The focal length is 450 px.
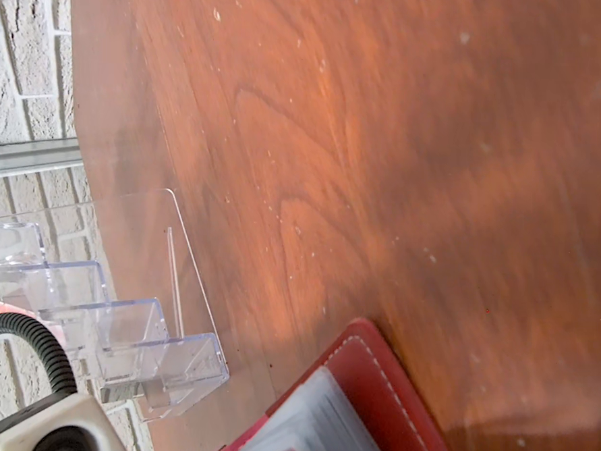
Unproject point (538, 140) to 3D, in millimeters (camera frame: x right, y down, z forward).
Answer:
(34, -11, 65)

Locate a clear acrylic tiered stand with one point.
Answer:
(124,323)

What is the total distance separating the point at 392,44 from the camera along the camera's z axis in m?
0.087

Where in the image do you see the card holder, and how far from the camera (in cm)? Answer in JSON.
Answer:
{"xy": [380, 401], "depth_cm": 10.5}

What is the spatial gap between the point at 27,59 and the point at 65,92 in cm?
9.3

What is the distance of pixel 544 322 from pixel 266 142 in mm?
96

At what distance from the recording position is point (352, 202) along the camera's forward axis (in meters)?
0.109

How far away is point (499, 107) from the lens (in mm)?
70

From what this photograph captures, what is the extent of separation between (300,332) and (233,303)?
0.062m

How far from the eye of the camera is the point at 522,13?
0.210 ft

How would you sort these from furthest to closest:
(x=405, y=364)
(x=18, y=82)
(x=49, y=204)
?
(x=49, y=204) > (x=18, y=82) > (x=405, y=364)

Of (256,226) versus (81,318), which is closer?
(256,226)

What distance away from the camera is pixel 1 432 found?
14.9 cm

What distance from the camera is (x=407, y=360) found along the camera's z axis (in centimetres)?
10.1

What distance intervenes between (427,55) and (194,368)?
20.6cm

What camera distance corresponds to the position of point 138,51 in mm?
265

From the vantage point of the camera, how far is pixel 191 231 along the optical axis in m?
0.241

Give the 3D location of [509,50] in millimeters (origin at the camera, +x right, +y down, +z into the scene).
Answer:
(31, -24, 67)

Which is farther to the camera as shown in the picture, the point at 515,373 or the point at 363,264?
the point at 363,264
